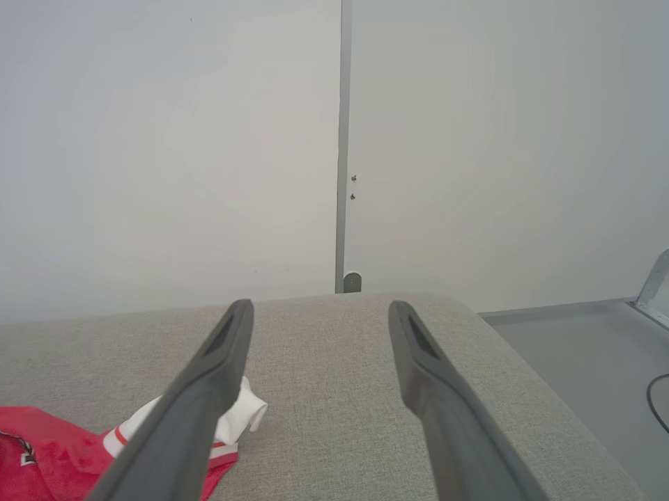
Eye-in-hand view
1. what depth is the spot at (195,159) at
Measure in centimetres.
55.6 centimetres
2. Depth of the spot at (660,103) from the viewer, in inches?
29.1 inches
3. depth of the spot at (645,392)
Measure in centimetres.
81.2 centimetres
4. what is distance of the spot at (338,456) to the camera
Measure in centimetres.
29.1 centimetres
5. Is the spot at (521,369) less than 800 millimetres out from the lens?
yes
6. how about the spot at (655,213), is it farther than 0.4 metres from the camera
yes
